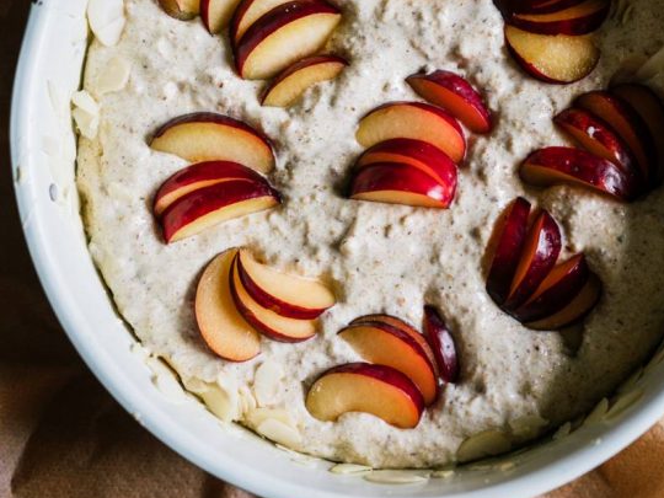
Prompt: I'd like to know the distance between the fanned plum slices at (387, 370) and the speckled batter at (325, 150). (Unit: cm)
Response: ~7.9 centimeters.

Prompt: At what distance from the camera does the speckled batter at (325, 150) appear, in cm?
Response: ~62.4 centimeters.

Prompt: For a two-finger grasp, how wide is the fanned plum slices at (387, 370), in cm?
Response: ~5.5 centimeters.

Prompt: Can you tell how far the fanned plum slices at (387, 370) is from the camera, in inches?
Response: ~24.3 inches.

